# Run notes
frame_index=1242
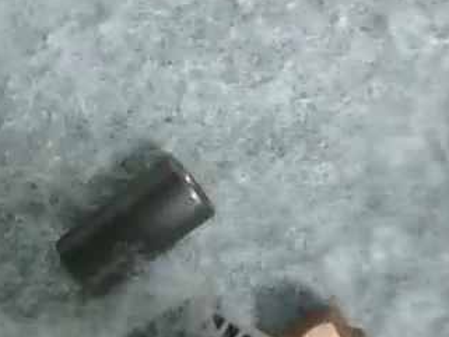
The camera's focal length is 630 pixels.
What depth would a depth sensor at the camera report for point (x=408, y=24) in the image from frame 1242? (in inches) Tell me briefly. About 6.0 inches.
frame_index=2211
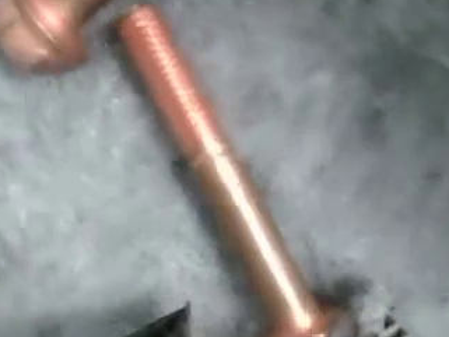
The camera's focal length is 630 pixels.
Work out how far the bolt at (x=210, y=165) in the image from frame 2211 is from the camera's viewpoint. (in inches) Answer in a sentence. Its depth is about 4.7 inches.
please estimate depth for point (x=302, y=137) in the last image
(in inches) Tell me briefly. About 4.7 inches.
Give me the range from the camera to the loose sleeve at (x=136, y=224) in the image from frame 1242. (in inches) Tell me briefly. Maybe 5.4 inches.
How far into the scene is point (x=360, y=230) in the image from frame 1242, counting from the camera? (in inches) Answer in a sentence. I'd estimate 5.8 inches.
